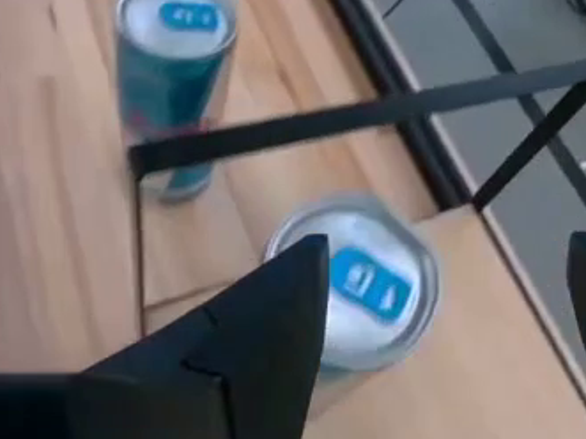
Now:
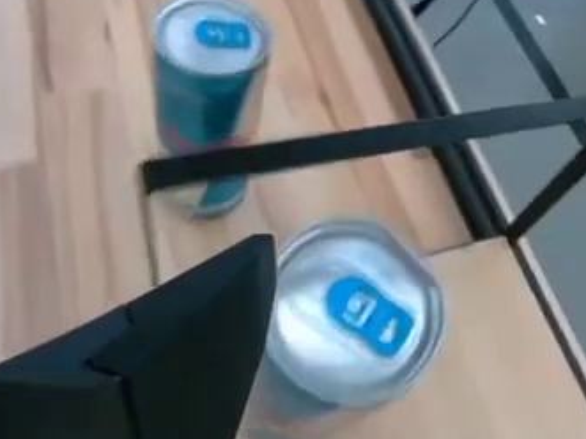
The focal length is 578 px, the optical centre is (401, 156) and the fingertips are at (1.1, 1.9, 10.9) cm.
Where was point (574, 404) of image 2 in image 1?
[545, 362]
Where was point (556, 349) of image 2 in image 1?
[524, 309]
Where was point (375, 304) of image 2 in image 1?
[373, 274]
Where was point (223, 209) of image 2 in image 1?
[190, 193]
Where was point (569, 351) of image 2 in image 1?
[536, 310]
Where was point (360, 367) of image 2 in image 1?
[365, 333]
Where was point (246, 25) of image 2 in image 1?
[212, 6]
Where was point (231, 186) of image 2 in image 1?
[196, 170]
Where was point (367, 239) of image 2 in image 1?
[358, 213]
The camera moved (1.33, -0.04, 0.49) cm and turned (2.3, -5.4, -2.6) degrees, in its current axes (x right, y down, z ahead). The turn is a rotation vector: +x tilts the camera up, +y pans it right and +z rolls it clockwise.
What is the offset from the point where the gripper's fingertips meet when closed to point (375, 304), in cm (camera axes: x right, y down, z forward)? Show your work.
In image 1: (373, 274)
Lens distortion: small
Corrected for the turn = (373, 274) rotated by (-2.3, 5.4, 2.6) degrees = (422, 298)
Disparity in x = 422 - 375 = 47 px
Pixels from centre = 422 - 401 = 21 px
Depth = (focal length * move right - pixels from centre * move ahead) / disparity = (578 * 1.33 - 21 * 0.49) / 47 = (768.74 - 10.29) / 47 = 758.45 / 47 = 16.1 cm
Right of the camera = (x - centre x) * depth / focal length = (375 - 401) * 16.1 / 578 = -0.7 cm
Down from the camera = (y - centre y) * depth / focal length = (304 - 156) * 16.1 / 578 = 4.1 cm
Offset = (right, down, depth) - fingertips = (-0.7, 4.1, 16.1) - (1.1, 1.9, 10.9) = (-1.8, 2.2, 5.2) cm
If I closed now, would that point be between the fingertips? no
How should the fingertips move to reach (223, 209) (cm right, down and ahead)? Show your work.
In image 1: (190, 193)
Lens distortion: small
Corrected for the turn = (190, 193) rotated by (-2.3, 5.4, 2.6) degrees = (247, 207)
Disparity in x = 247 - 223 = 24 px
Pixels from centre = 247 - 401 = -154 px
Depth = (focal length * move right - pixels from centre * move ahead) / disparity = (578 * 1.33 - (-154) * 0.49) / 24 = (768.74 - (-75.46)) / 24 = 844.2 / 24 = 35.2 cm
Right of the camera = (x - centre x) * depth / focal length = (223 - 401) * 35.2 / 578 = -10.8 cm
Down from the camera = (y - centre y) * depth / focal length = (209 - 156) * 35.2 / 578 = 3.2 cm
Offset = (right, down, depth) - fingertips = (-10.8, 3.2, 35.2) - (1.1, 1.9, 10.9) = (-11.9, 1.3, 24.3) cm
If I closed now, would that point be between the fingertips? no
